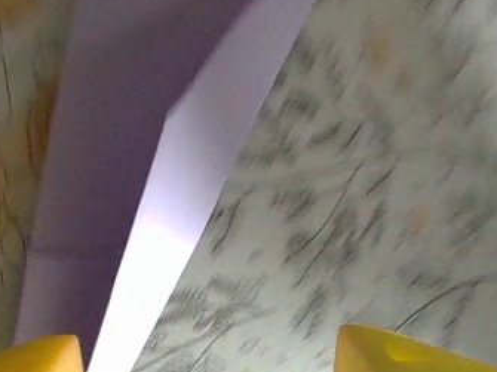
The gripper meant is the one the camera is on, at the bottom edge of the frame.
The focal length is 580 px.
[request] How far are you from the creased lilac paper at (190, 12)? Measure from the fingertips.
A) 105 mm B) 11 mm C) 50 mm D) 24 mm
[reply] A
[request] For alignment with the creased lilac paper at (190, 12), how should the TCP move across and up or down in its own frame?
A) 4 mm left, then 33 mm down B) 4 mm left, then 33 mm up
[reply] B
